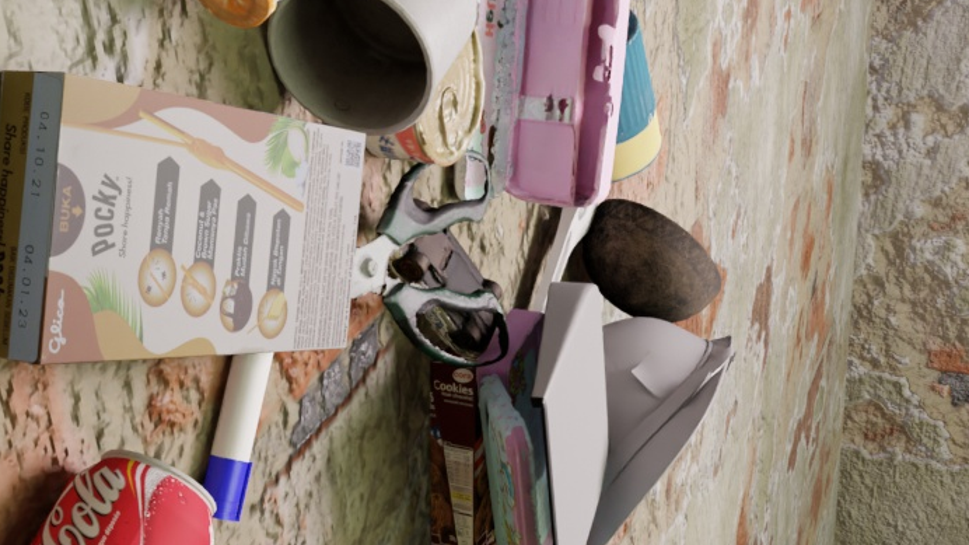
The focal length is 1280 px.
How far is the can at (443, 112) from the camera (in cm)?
70.7
